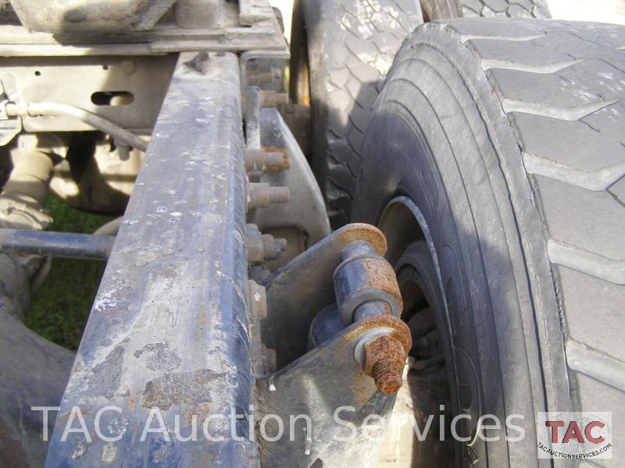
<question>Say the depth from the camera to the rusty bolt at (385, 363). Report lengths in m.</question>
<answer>Approximately 0.590 m</answer>
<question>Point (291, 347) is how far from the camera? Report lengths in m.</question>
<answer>Approximately 0.786 m</answer>
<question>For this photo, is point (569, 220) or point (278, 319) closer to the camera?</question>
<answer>Point (569, 220)</answer>
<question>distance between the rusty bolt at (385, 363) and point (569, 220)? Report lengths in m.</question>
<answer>Approximately 0.177 m</answer>
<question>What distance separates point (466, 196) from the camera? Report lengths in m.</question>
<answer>Approximately 0.734 m</answer>
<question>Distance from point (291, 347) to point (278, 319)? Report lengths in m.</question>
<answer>Approximately 0.035 m</answer>
